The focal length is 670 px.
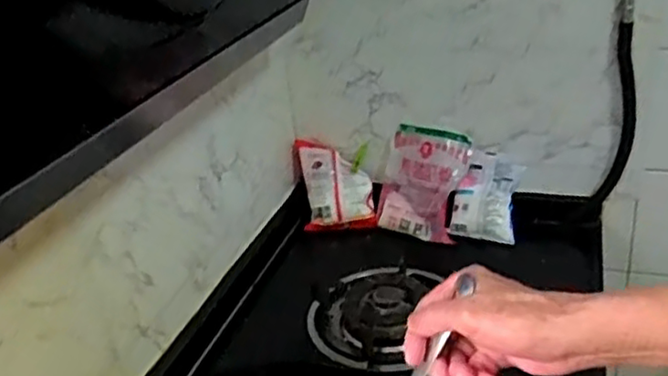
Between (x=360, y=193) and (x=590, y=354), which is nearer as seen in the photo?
(x=590, y=354)

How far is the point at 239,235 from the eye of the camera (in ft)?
3.821

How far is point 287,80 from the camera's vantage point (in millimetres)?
1334

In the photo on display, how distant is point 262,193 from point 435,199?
327 millimetres

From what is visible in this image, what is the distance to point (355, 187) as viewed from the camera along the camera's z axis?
1.357m

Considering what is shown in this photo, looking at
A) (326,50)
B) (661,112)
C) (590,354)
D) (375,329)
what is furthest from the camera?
(326,50)

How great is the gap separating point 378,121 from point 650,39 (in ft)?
1.674

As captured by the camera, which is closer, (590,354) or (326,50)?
(590,354)

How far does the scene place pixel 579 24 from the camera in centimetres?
117.7

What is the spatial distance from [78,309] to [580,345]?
1.836 feet

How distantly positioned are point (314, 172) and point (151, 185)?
53.5cm

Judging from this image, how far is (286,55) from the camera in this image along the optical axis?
1310mm

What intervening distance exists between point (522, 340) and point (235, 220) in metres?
0.766

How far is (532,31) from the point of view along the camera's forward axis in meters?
1.201

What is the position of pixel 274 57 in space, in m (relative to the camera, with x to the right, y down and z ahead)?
(-0.116, -0.252, 1.305)

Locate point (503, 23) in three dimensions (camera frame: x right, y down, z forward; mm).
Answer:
(308, -299, 1222)

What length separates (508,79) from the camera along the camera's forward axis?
126.5 cm

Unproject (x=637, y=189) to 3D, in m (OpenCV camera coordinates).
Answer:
(0.562, 0.003, 1.245)

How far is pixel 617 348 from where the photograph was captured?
1.403ft

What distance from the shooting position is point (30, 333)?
2.272ft

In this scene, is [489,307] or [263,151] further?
[263,151]

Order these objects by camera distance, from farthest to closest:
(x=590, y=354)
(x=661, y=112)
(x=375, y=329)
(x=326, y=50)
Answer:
(x=326, y=50)
(x=661, y=112)
(x=375, y=329)
(x=590, y=354)

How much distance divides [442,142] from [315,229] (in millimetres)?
302
